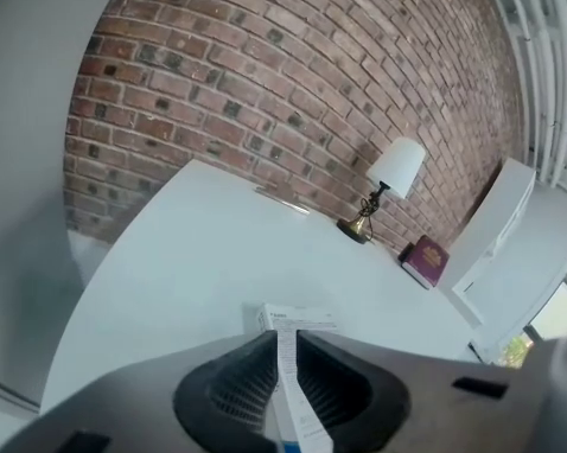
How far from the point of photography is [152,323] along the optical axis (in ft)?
0.358

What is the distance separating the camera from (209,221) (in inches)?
10.49

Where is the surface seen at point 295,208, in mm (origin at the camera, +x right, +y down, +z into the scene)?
(38, -56, 538)

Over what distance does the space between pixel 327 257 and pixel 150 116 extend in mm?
586

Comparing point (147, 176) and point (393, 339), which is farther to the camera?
point (147, 176)

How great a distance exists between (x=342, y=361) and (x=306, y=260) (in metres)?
0.253

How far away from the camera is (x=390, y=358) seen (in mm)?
59

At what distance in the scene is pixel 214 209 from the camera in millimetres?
304

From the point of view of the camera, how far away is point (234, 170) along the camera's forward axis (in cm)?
53.1

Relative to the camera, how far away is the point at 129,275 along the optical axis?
128mm

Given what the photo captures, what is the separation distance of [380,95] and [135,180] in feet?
2.746

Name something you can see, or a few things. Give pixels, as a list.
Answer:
- box (291, 404)

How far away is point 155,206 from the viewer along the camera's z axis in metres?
0.225

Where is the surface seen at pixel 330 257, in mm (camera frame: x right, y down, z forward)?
(102, 68, 377)

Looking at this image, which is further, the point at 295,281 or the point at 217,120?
the point at 217,120

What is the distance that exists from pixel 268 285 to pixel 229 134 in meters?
0.446

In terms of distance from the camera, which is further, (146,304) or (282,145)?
(282,145)

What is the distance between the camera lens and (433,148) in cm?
66.4
